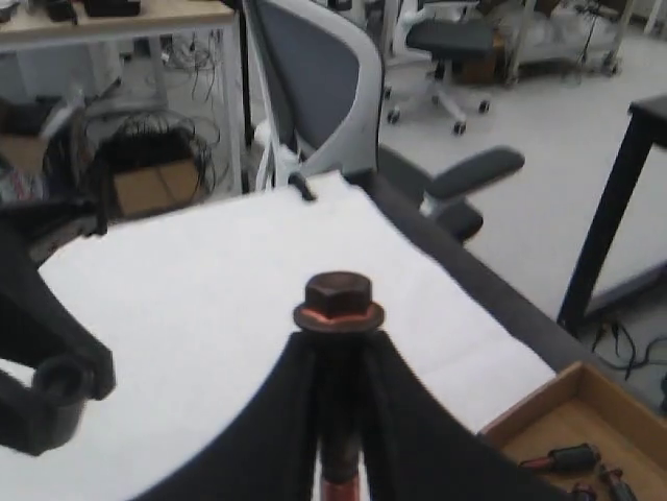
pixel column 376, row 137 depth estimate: 1042 millimeters.
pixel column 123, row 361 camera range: 552 millimeters.
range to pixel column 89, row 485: 438 millimeters.
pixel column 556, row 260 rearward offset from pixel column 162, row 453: 1462 millimeters.
